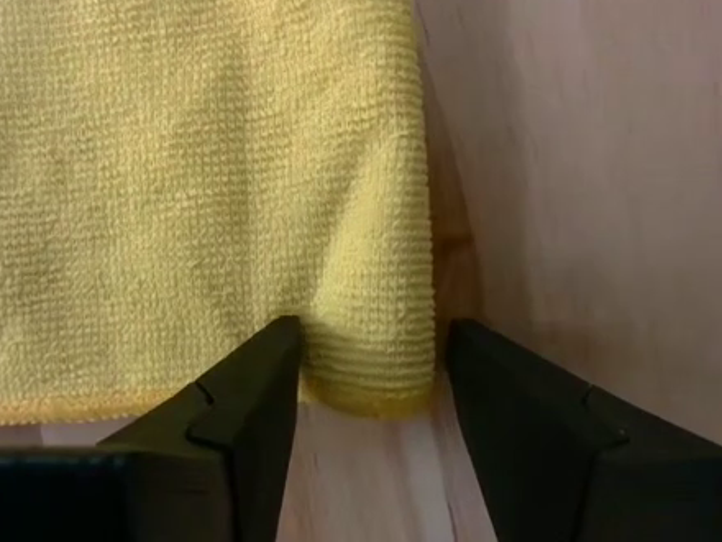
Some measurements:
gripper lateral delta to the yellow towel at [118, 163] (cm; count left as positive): 5.5
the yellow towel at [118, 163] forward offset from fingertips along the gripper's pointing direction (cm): 1.2
